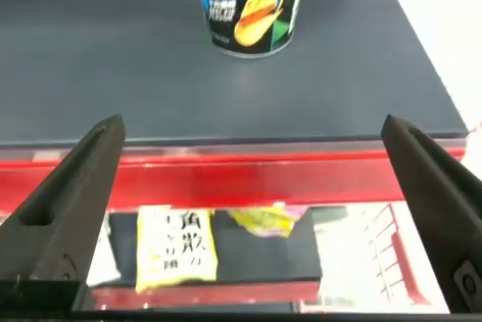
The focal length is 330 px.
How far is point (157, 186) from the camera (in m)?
0.224
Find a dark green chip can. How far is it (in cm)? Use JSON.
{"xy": [253, 0], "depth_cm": 21.1}
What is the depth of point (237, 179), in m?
0.223
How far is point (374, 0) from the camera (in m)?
0.289
